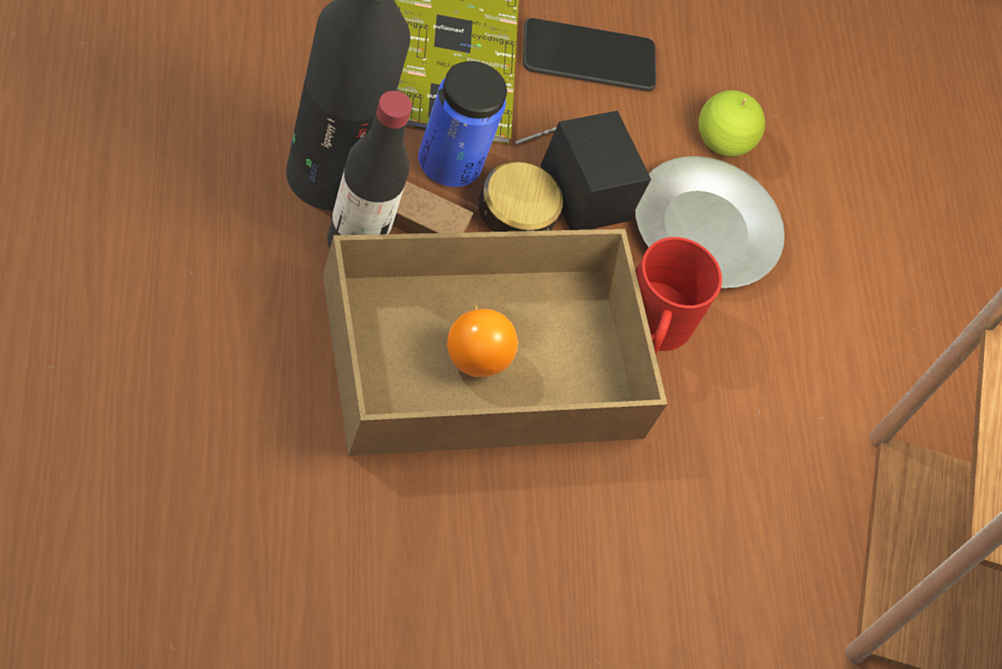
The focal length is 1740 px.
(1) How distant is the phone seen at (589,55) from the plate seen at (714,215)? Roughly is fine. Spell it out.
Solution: Twenty-four centimetres.
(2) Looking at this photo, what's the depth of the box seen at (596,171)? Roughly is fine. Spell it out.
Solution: One hundred seventy-eight centimetres.
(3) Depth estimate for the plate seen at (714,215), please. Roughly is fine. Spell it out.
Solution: One hundred eighty-nine centimetres.
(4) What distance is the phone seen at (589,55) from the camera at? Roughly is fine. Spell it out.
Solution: One hundred ninety-six centimetres.
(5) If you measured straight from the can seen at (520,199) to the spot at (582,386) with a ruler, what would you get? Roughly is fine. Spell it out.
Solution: Twenty-one centimetres.
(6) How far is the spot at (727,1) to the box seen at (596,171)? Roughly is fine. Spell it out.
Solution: Forty centimetres.
